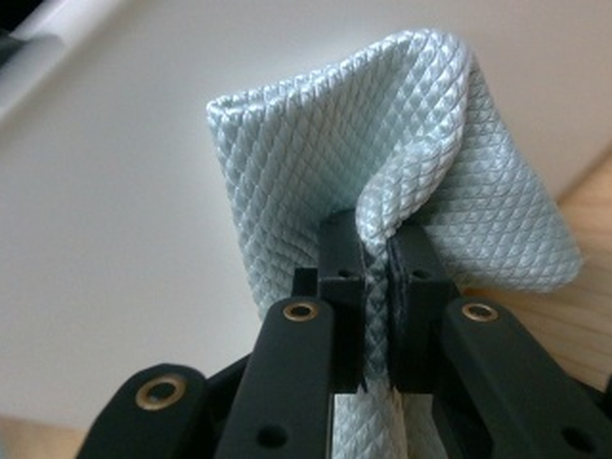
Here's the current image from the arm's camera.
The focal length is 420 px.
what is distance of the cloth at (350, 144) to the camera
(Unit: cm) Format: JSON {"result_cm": 9.4}
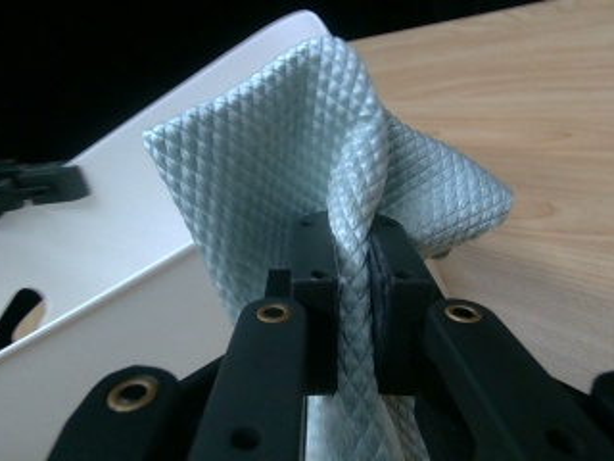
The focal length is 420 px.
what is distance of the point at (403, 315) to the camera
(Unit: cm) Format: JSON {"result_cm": 7.6}
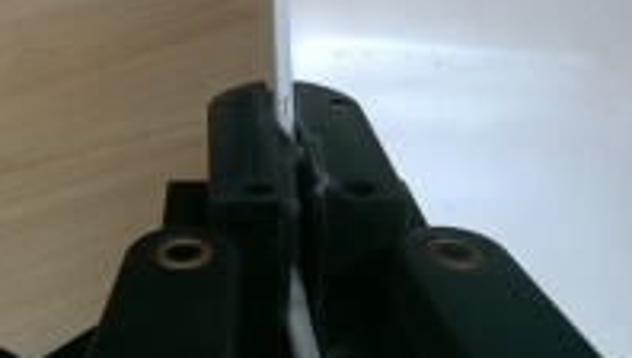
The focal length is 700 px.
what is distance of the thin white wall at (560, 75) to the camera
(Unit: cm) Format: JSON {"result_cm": 29.3}
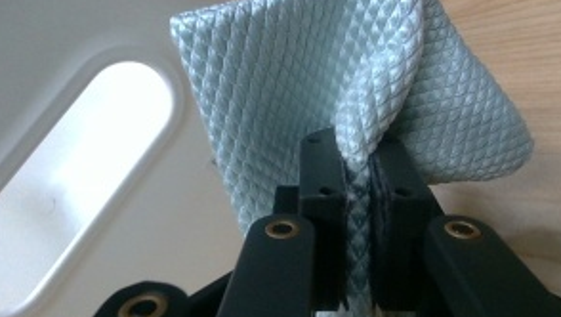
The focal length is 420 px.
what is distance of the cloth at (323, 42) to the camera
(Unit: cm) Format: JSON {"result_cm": 9.4}
